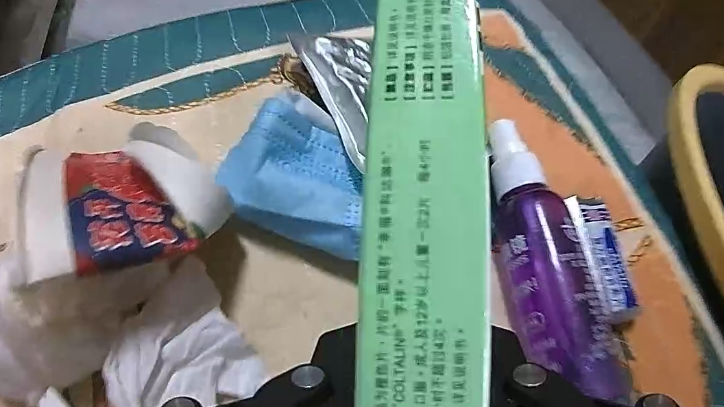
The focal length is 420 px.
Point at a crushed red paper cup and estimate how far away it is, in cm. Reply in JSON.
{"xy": [111, 218], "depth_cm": 9.4}
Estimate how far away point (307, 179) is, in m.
0.144
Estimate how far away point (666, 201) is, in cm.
21.3
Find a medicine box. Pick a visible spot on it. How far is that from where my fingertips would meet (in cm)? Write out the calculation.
Where the fingertips would meet: at (413, 305), depth ≈ 13.1 cm
Medicine box: at (423, 225), depth ≈ 6.0 cm
Ahead = object depth − fingertip depth = 6.0 − 13.1 = -7.1 cm
Right of the fingertips ≈ 0.2 cm
Down from the fingertips ≈ -3.0 cm
Total distance = √(ahead² + right² + down²) = √((-7.1)² + 0.2² + (-3.0)²) = 7.7 cm
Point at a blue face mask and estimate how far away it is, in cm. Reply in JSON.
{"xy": [296, 184], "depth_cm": 14.2}
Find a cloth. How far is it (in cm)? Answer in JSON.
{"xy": [296, 287], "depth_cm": 14.8}
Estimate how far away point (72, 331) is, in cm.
8.8
